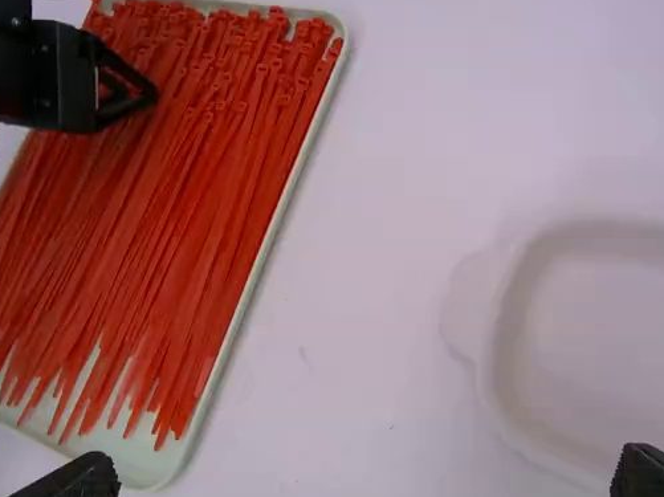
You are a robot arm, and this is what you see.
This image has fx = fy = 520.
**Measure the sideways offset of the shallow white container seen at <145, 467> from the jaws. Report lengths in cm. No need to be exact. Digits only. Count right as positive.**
-15

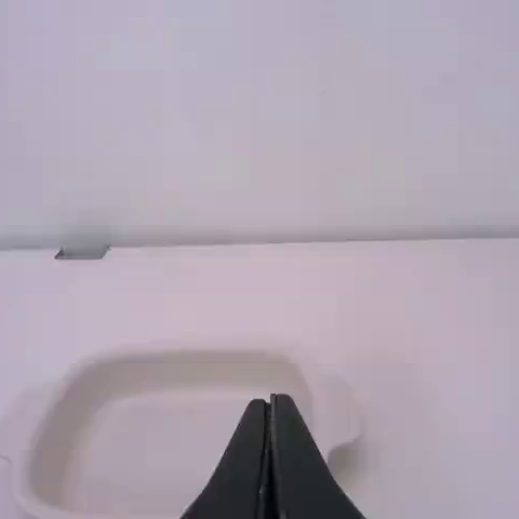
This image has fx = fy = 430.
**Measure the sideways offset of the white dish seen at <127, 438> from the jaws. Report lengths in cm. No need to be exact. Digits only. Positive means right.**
-11

